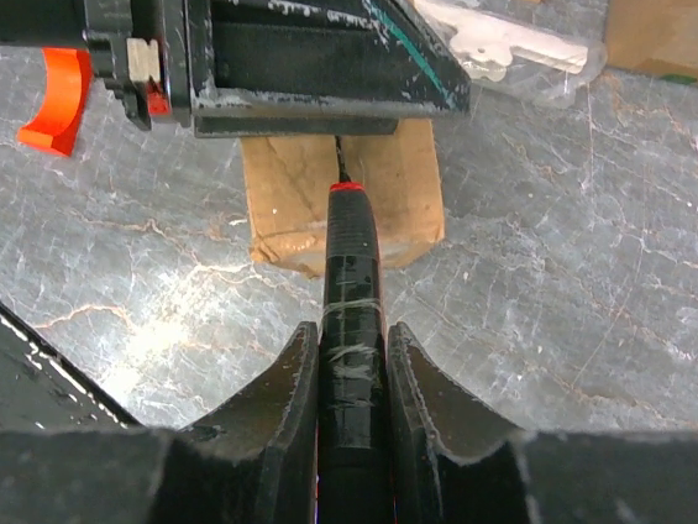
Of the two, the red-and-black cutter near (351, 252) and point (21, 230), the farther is point (21, 230).
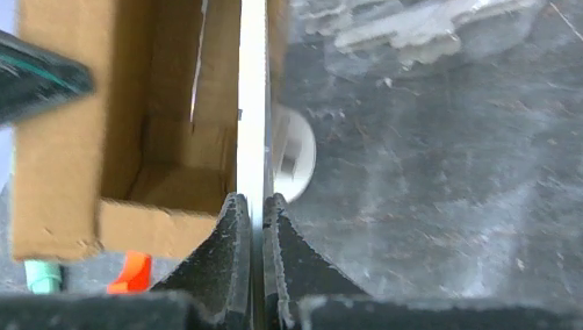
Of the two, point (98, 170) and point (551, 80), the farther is point (551, 80).
